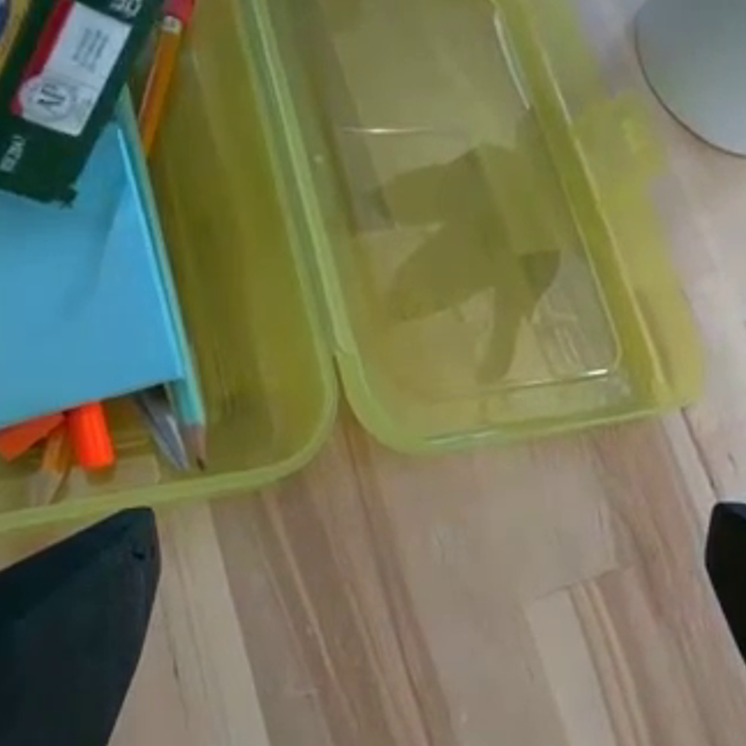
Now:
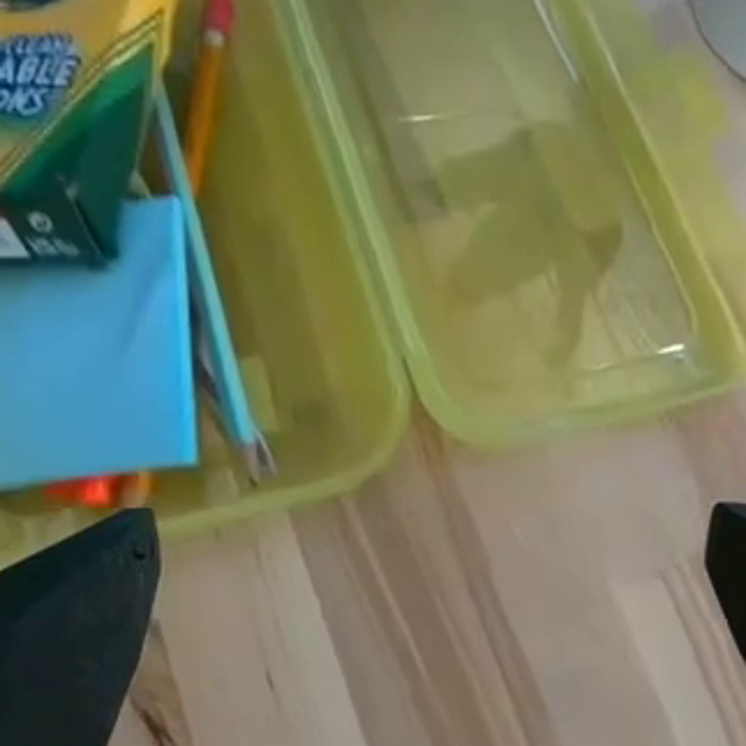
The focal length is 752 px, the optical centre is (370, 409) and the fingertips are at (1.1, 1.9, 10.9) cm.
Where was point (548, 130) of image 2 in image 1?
[496, 154]
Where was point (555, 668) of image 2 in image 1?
[462, 677]
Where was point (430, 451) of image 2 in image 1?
[355, 453]
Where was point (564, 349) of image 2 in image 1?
[495, 366]
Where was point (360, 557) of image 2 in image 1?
[277, 554]
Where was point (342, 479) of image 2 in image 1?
[266, 472]
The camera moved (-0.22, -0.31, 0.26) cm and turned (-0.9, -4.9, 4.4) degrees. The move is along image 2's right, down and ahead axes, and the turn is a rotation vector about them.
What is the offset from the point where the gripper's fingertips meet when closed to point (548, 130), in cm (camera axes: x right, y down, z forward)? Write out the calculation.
Match in image 1: (496, 154)
Lens distortion: small
Corrected for the turn = (496, 154) rotated by (0.9, 4.9, -4.4) degrees = (543, 125)
Disparity in x = 543 - 548 = -5 px, too small to triangulate
Depth by eye ≈ 28.5 cm
Right of the camera = (x - centre x) · depth / focal length = (548 - 370) · 28.5 / 752 = 6.7 cm
Down from the camera = (y - centre y) · depth / focal length = (130 - 409) · 28.5 / 752 = -10.6 cm
From the fingertips = (right, down, depth) - fingertips = (6.7, -10.6, 28.5) - (1.1, 1.9, 10.9) = (5.6, -12.5, 17.6) cm
Would the fingertips close on that exact spot? no
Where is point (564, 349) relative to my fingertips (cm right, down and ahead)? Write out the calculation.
Match in image 1: (495, 366)
Lens distortion: small
Corrected for the turn = (495, 366) rotated by (0.9, 4.9, -4.4) degrees = (558, 341)
Disparity in y = 341 - 349 = -8 px, too small to triangulate
Depth by eye ≈ 25.7 cm
Right of the camera = (x - centre x) · depth / focal length = (564 - 370) · 25.7 / 752 = 6.6 cm
Down from the camera = (y - centre y) · depth / focal length = (349 - 409) · 25.7 / 752 = -2.1 cm
From the fingertips = (right, down, depth) - fingertips = (6.6, -2.1, 25.7) - (1.1, 1.9, 10.9) = (5.5, -4.0, 14.8) cm
Would the fingertips close on that exact spot? no
